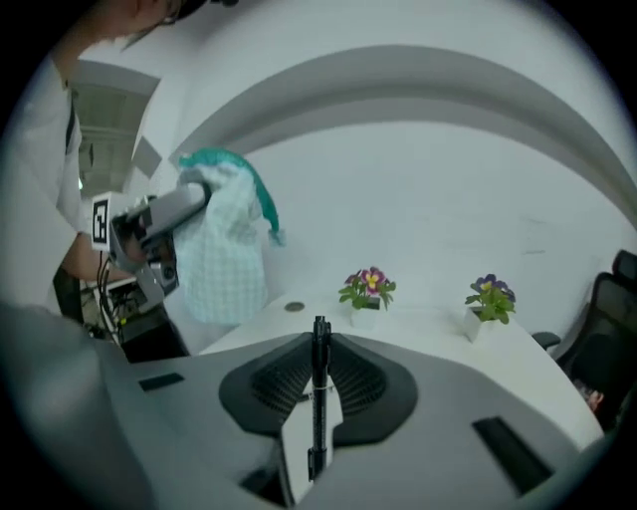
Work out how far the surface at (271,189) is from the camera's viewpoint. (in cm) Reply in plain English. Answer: The distance from the camera to the surface at (271,189) is 51.7 centimeters.
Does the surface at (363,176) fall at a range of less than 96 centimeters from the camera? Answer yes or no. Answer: Yes
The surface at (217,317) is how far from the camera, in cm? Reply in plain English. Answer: The surface at (217,317) appears at a camera distance of 12.6 centimeters.
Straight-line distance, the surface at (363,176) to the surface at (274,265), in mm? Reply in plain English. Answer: The Euclidean distance from the surface at (363,176) to the surface at (274,265) measures 455 millimeters.
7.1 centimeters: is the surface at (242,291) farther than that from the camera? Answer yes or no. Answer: Yes
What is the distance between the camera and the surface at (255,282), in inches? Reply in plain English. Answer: The distance between the lens and the surface at (255,282) is 5.4 inches.
